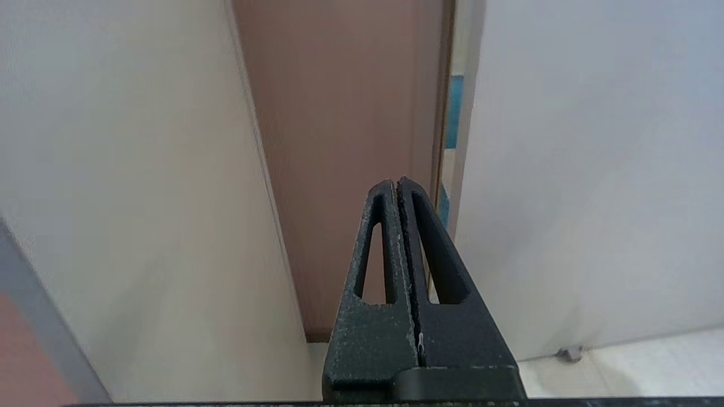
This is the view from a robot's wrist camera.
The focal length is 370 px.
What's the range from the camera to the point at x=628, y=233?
63.8cm or so.
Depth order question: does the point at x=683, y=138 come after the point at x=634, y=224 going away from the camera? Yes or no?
No
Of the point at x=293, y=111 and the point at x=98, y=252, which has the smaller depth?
The point at x=98, y=252 sits closer.
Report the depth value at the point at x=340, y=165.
It's roughly 70.6cm from the lens.
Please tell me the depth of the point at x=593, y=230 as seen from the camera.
62.6cm or so.
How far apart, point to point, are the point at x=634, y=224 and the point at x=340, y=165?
approx 52.7cm
